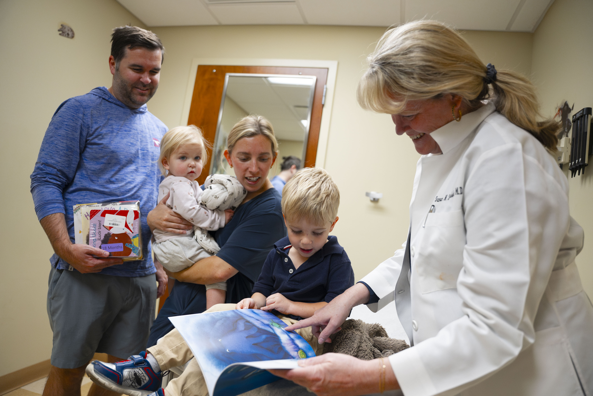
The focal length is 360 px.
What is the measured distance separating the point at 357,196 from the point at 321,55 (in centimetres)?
129

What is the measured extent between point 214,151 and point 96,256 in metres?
1.83

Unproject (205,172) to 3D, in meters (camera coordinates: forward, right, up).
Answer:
(3.20, -0.82, 0.23)

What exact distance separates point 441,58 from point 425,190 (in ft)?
1.11

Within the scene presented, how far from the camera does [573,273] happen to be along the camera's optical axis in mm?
785

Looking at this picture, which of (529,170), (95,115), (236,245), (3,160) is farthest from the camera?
(3,160)

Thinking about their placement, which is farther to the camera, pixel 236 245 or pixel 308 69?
pixel 308 69

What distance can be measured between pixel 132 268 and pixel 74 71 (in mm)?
1983

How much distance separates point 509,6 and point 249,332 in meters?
2.91

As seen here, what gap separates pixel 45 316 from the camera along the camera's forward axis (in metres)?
2.68

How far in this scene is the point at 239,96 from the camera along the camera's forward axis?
326cm

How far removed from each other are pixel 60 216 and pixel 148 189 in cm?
41

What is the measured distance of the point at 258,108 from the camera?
3.22 meters

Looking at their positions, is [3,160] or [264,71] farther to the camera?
[264,71]

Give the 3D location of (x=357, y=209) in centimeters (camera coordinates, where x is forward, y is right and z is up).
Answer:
(301, 51, -10)

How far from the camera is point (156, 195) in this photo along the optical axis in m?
1.93

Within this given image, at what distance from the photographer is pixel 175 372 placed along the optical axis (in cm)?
118

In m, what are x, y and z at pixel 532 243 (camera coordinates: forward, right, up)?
(0.66, 0.43, -0.08)

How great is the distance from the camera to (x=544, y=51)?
101 inches

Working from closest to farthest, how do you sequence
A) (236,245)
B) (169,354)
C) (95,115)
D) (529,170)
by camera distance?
(529,170), (169,354), (236,245), (95,115)

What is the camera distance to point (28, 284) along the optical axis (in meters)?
2.58

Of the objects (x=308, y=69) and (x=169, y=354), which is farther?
(x=308, y=69)

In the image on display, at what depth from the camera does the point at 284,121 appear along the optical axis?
3113 millimetres
